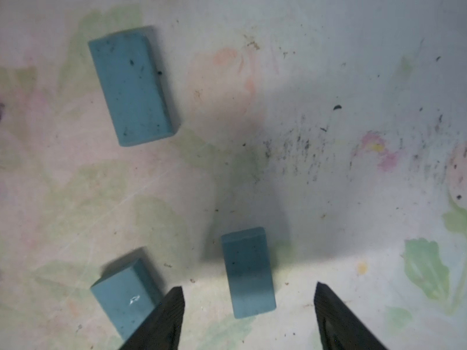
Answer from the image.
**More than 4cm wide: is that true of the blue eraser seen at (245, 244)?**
No

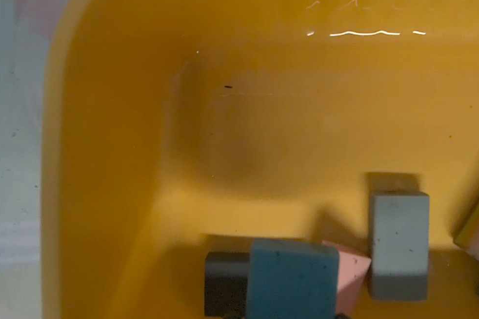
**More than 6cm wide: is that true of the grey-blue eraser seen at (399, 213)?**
No

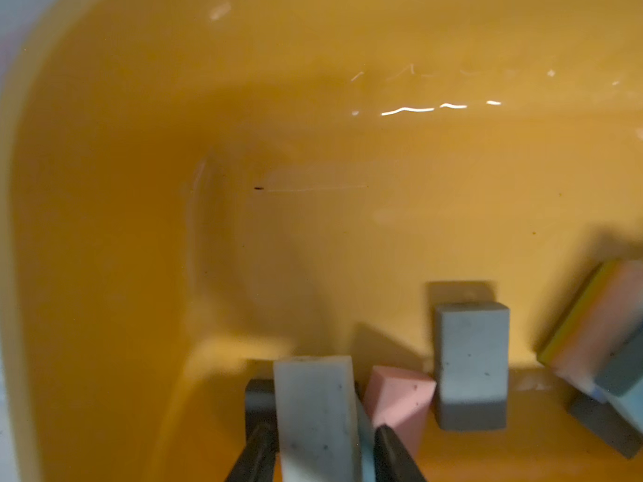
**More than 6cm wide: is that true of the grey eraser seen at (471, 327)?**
No

